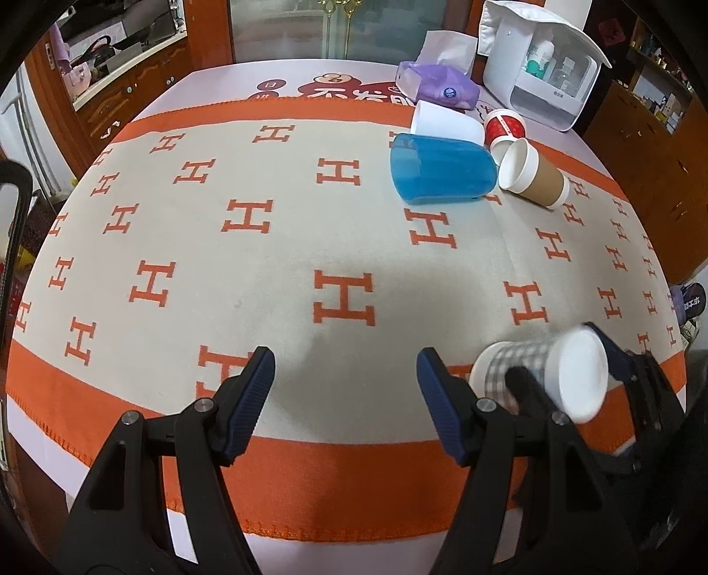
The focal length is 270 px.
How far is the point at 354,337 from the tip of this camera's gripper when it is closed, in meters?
0.070

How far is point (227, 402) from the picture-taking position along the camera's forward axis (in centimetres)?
8.1

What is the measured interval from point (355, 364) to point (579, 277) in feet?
0.976

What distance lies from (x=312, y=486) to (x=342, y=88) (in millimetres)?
567

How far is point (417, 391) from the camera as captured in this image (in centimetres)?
18.3

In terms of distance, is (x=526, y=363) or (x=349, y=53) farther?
(x=349, y=53)

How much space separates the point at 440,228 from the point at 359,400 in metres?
0.179

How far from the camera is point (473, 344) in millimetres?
203

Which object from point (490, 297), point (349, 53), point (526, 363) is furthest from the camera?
point (349, 53)

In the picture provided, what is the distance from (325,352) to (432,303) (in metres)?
0.096

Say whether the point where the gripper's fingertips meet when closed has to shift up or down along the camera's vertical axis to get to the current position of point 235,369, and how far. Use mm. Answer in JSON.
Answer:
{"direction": "down", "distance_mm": 31}

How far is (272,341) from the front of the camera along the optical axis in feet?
0.634

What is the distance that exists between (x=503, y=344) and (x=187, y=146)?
0.446m

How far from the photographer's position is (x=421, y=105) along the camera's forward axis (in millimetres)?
282

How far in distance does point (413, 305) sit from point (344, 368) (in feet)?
0.247

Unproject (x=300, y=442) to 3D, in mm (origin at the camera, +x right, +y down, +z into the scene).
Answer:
(-32, 112, 160)

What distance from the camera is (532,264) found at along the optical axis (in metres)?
0.249

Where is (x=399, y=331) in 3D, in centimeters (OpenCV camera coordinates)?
(4.0, 4.1, 20.5)

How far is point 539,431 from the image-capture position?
0.206ft

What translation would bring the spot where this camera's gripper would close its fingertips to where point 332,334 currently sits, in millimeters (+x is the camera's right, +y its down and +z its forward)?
(-11, 6, 69)

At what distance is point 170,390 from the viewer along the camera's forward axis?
164mm

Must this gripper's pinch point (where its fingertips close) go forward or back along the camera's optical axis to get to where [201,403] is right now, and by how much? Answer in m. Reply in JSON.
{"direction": "back", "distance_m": 0.054}

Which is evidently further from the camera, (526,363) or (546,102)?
(546,102)

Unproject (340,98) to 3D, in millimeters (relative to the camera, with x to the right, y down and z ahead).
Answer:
(-11, -303, 386)

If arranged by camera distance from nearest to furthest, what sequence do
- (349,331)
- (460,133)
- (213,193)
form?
(349,331)
(213,193)
(460,133)

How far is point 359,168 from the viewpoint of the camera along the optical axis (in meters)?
0.292

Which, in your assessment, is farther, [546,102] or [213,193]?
[546,102]
